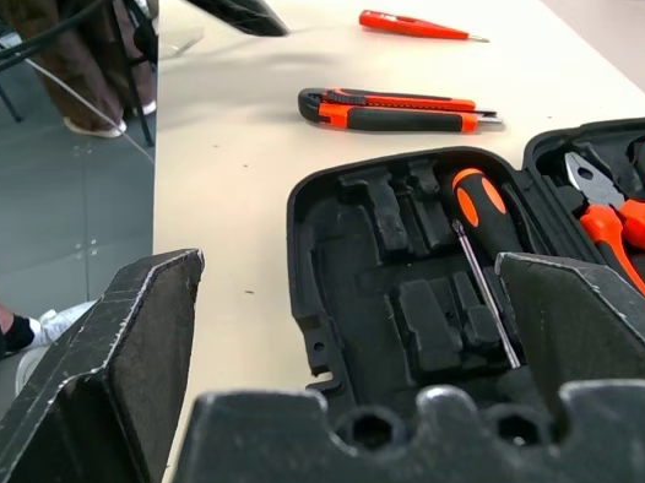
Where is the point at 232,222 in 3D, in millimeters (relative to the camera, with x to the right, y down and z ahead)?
(-58, -12, 320)

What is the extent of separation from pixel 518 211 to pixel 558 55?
0.22 meters

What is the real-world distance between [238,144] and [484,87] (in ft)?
0.66

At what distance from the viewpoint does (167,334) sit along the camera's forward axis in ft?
0.26

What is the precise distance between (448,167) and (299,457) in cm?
28.4

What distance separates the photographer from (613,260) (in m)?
0.25

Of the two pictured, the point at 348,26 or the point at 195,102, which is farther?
the point at 348,26

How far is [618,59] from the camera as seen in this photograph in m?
0.41

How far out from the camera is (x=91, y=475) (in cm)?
5.9

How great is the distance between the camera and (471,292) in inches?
9.75

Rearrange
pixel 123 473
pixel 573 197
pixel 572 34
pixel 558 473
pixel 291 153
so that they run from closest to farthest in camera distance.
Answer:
pixel 558 473 < pixel 123 473 < pixel 573 197 < pixel 291 153 < pixel 572 34

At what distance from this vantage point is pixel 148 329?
0.230 feet

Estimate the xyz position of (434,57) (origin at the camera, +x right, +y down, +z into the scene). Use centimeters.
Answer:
(9.9, -16.3, 43.5)

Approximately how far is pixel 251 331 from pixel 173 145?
0.18 meters

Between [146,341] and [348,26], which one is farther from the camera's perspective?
[348,26]

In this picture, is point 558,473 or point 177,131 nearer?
point 558,473

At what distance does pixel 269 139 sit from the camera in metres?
0.37

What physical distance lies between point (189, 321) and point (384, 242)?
0.629 ft

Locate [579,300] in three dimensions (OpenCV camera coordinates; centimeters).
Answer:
(3.9, 0.9, 7.4)

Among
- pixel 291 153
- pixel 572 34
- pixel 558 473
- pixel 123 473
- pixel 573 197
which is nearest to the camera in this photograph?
pixel 558 473

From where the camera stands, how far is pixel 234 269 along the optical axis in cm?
29.4

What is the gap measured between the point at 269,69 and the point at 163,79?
0.10 metres

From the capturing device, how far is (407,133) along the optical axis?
36.8cm
